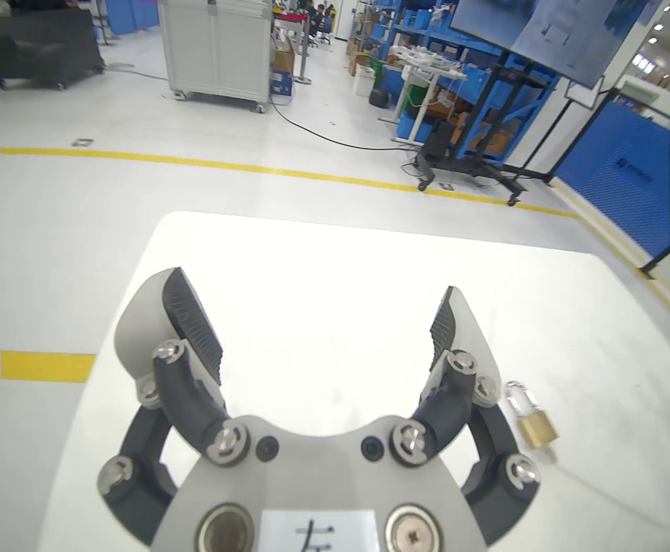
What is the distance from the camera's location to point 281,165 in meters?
1.945

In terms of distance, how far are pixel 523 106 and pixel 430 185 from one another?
1.327m

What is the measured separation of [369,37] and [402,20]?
5.121 feet

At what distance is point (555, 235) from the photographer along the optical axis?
2.048m

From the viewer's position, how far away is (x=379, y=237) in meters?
0.464

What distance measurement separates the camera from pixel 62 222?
1.193 meters

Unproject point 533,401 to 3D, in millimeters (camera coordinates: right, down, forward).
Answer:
(270, 162, 308)

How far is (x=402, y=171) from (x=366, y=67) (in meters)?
3.012

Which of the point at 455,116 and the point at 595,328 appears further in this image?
the point at 455,116

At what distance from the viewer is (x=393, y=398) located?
28.3cm

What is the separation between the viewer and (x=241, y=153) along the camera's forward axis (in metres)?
1.952

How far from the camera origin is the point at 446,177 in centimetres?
236.8

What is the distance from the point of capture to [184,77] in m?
2.342

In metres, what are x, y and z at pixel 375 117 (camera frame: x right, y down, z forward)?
(0.664, -2.121, 3.296)

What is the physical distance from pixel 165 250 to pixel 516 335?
0.537 m

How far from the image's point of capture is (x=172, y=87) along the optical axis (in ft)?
7.846

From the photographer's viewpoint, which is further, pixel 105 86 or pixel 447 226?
pixel 105 86

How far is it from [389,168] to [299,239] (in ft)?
7.071

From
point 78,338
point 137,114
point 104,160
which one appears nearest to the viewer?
point 78,338

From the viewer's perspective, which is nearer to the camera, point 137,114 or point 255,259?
point 255,259

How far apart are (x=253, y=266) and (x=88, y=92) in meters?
3.479

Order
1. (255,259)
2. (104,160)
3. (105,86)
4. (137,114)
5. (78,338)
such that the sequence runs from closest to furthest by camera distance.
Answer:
(255,259) < (78,338) < (104,160) < (137,114) < (105,86)

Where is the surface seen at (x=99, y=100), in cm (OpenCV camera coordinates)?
(-214.2, -166.5, 217.6)
